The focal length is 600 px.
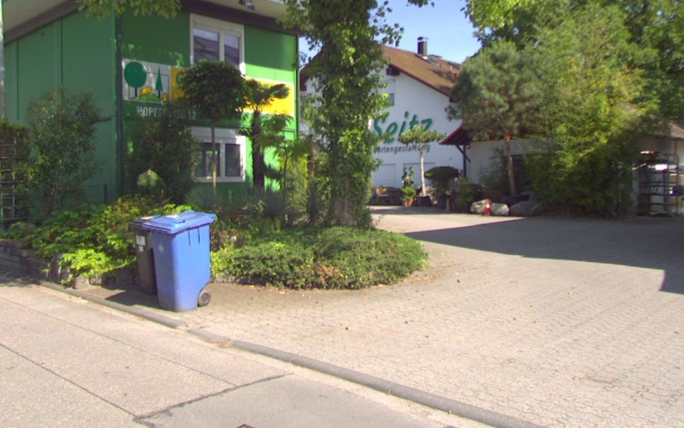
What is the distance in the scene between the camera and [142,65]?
43.7ft

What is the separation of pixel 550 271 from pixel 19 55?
15218 millimetres

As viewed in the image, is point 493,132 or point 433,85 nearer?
point 493,132

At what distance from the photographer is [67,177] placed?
38.0 ft

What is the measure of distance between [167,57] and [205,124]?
2.00m

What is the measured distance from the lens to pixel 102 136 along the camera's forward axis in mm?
13252

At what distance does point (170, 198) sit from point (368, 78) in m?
5.26

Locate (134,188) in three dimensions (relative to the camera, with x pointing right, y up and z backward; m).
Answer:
(-4.71, 0.54, -13.09)

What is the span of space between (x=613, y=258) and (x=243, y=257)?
24.9 feet

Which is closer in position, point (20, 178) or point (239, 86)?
point (20, 178)

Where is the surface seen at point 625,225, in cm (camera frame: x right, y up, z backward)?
(827, -29, -1898)

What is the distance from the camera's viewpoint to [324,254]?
8.33m

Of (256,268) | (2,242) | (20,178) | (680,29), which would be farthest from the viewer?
(680,29)

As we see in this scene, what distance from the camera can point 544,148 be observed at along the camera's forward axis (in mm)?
22892

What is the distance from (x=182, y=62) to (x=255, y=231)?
231 inches

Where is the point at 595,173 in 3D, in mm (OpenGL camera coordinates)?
(7586, 1237, -19245)

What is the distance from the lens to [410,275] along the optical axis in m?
8.79

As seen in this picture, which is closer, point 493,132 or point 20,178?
point 20,178

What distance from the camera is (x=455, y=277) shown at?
1003 cm

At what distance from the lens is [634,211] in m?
22.0

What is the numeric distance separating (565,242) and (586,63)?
25.8ft

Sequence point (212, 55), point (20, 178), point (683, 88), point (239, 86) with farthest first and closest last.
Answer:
point (683, 88) → point (212, 55) → point (239, 86) → point (20, 178)

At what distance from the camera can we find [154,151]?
40.7ft
